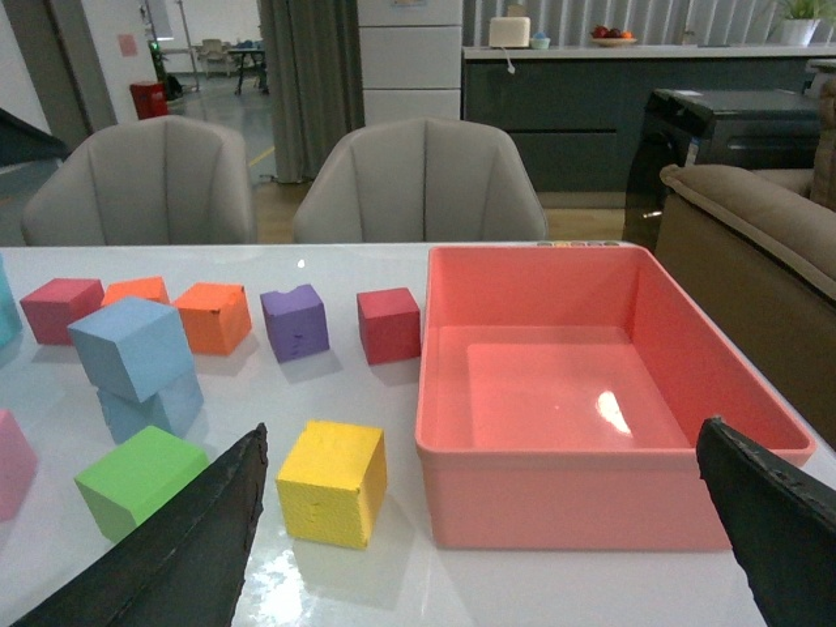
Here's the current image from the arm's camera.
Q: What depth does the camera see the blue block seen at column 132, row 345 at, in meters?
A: around 0.409 meters
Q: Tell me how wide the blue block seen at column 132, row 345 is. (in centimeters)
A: around 8.2 centimeters
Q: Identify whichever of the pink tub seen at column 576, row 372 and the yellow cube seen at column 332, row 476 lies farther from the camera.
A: the pink tub
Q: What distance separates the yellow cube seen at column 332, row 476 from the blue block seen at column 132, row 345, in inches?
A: around 7.8 inches
